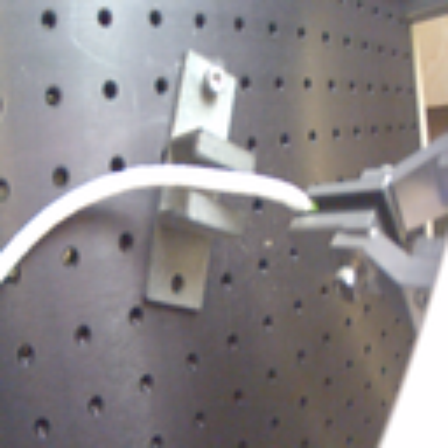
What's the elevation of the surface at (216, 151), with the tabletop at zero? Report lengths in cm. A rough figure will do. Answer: 3 centimeters.
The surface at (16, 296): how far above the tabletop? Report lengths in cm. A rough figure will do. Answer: 0 centimeters.
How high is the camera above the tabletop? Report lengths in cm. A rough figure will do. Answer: 14 centimeters.
